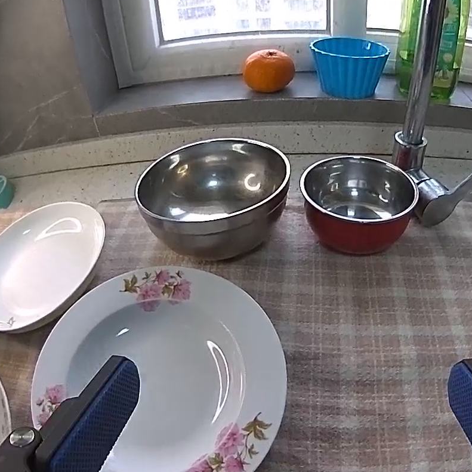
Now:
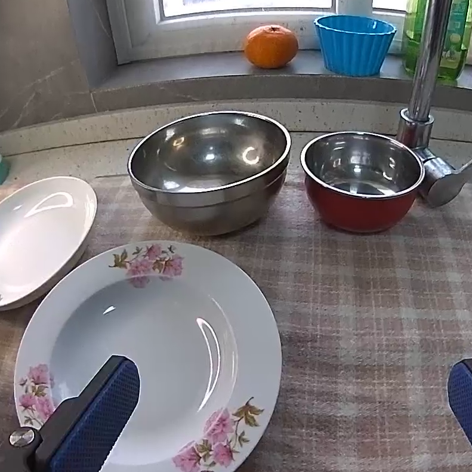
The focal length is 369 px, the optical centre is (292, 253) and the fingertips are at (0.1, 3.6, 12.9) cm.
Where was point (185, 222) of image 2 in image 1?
[191, 248]
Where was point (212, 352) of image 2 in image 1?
[221, 372]
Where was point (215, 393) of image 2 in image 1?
[225, 410]
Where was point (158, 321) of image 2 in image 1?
[169, 343]
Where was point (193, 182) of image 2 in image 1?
[197, 209]
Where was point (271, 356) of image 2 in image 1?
[277, 374]
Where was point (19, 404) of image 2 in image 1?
[38, 423]
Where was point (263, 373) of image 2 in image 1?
[269, 390]
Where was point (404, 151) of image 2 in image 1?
[399, 174]
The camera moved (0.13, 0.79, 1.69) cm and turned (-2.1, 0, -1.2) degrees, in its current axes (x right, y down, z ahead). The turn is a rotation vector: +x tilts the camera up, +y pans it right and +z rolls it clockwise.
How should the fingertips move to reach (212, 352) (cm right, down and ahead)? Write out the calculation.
Same point in image 1: (221, 372)
Lens distortion: small
With the camera's turn undone = (221, 372) rotated by (2.1, 0, 1.2) degrees = (219, 356)
Parallax in x = 219 - 212 = 7 px, too small to triangulate
Depth by eye ≈ 24.5 cm
Right of the camera ≈ -5.6 cm
Down from the camera ≈ 6.9 cm
Offset = (right, down, depth) - fingertips = (-5.6, 6.9, 24.5) - (0.1, 3.6, 12.9) = (-5.7, 3.3, 11.6) cm
Would the fingertips close on that exact spot? no
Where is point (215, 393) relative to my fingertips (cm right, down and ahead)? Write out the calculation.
Same point in image 1: (225, 410)
Lens distortion: too large to triangulate
Depth by eye ≈ 22.4 cm
Right of the camera ≈ -5.0 cm
Down from the camera ≈ 9.1 cm
Offset = (right, down, depth) - fingertips = (-5.0, 9.1, 22.4) - (0.1, 3.6, 12.9) = (-5.1, 5.5, 9.5) cm
Would the fingertips close on that exact spot? no
